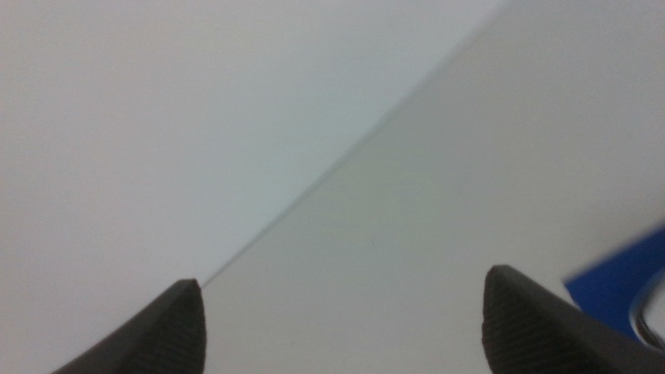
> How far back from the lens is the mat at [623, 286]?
16 in
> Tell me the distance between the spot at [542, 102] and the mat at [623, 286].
8 in
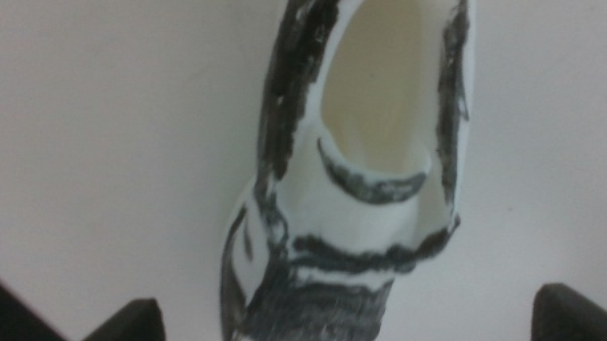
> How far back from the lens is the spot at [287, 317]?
5 in
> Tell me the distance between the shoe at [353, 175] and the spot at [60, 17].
4 in
